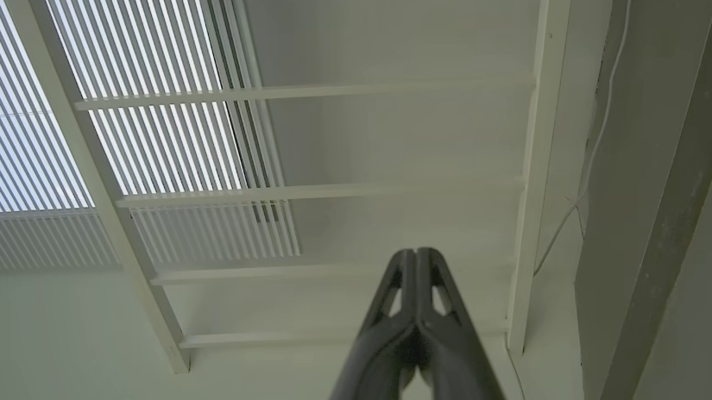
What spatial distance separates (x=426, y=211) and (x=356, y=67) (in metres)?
0.388

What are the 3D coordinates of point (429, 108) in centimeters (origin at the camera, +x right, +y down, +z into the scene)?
(17.1, -21.3, 98.1)

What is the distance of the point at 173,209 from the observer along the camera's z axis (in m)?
1.010

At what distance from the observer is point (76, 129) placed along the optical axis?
80.1 cm

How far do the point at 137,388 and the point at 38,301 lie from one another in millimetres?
409

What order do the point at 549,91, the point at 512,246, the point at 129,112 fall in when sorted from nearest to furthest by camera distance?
the point at 549,91 < the point at 129,112 < the point at 512,246

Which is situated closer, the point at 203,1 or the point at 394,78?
the point at 203,1

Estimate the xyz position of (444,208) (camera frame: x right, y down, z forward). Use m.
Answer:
(0.228, 0.021, 1.063)

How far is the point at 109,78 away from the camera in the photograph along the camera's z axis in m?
0.837

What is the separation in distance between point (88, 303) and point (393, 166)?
92.6cm

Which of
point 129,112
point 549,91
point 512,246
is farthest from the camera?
point 512,246

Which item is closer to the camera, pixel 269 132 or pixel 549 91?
pixel 549 91

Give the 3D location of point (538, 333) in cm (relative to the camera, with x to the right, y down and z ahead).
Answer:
(45.4, 33.3, 99.2)

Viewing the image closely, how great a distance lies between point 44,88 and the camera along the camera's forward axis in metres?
0.773

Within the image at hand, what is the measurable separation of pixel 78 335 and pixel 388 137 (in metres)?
0.988

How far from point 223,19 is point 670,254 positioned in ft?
2.896

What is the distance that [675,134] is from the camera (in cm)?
59.3

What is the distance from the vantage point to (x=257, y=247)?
106.4cm

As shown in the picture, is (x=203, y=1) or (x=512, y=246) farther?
(x=512, y=246)

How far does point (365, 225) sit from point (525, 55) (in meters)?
0.553

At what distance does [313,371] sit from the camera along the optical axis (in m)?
1.051

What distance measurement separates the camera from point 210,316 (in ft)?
3.617

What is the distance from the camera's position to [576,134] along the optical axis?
938 millimetres
